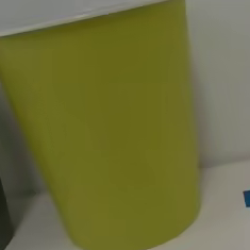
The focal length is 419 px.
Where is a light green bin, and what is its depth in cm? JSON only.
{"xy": [105, 131], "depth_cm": 36.0}
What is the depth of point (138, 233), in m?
0.410
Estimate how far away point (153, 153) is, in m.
0.383
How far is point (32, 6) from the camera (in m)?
0.489
